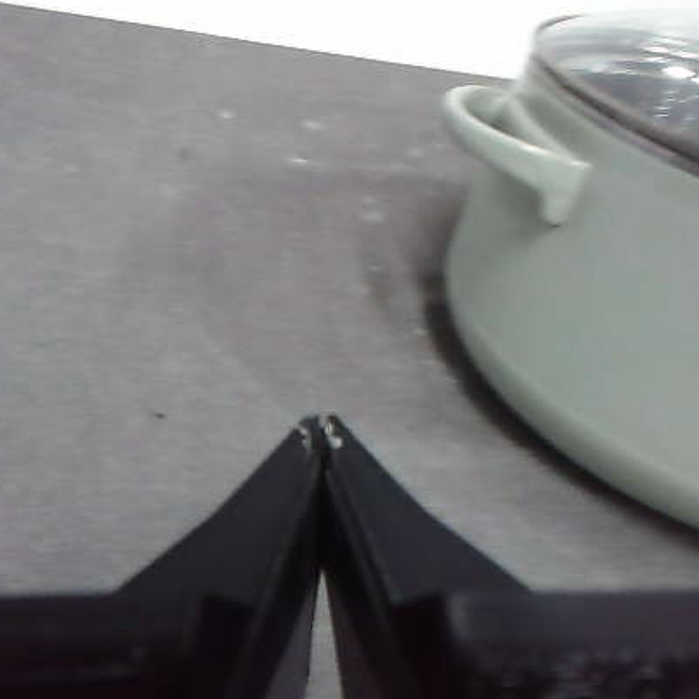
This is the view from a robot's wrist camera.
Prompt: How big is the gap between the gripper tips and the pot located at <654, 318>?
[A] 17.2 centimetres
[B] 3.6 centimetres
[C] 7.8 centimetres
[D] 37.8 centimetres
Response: A

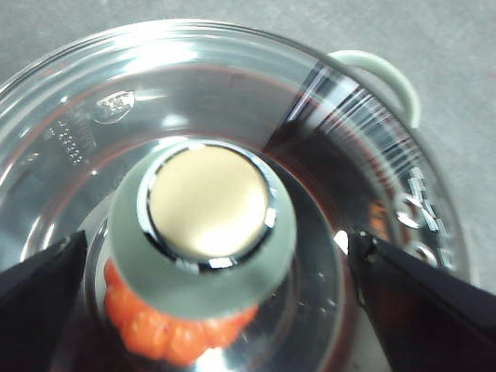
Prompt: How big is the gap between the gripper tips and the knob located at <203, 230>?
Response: 0.8 centimetres

